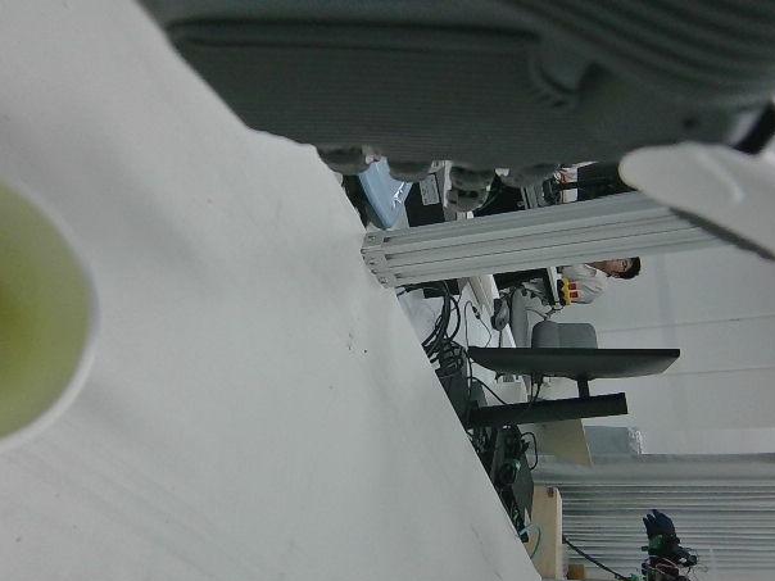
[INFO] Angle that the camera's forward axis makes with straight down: 68 degrees
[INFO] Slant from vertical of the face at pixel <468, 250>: 1 degree
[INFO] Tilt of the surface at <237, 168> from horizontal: 0 degrees
